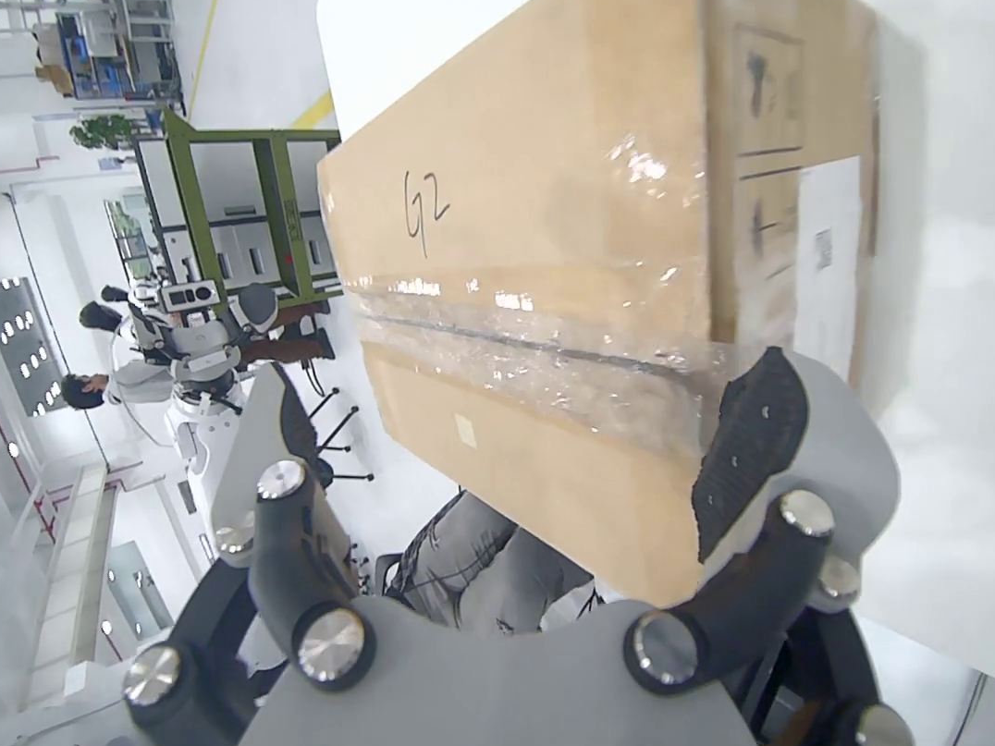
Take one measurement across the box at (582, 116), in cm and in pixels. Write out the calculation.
Actual span ≈ 21.5 cm
Endpoints: (409, 92), (872, 157)
Span in the image = √((872 − 409)² + (157 − 92)²) = 468 px
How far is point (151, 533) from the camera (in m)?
4.899
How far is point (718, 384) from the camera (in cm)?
13.1
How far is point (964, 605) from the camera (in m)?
0.226
